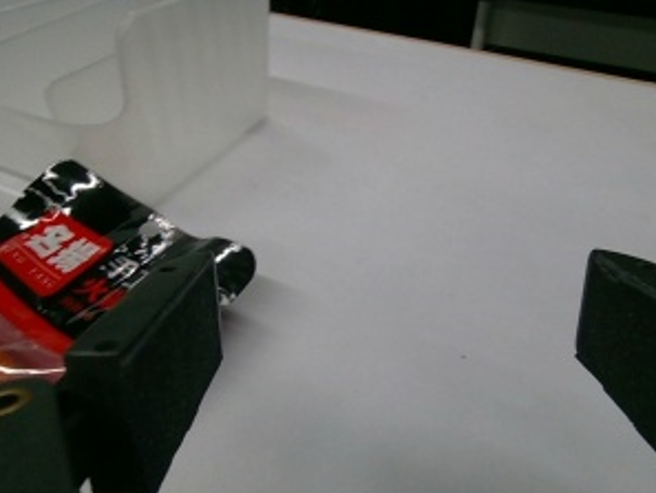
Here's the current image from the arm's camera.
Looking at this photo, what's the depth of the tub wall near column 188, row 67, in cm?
22.5 cm.
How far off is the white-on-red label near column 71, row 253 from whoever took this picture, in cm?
19.1 cm.
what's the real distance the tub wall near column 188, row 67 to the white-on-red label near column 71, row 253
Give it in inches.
3.9 in.
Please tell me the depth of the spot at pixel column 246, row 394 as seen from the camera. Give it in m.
0.168 m.
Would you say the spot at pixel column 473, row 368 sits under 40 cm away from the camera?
Yep.
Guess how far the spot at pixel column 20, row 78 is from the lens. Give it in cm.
25.4 cm.
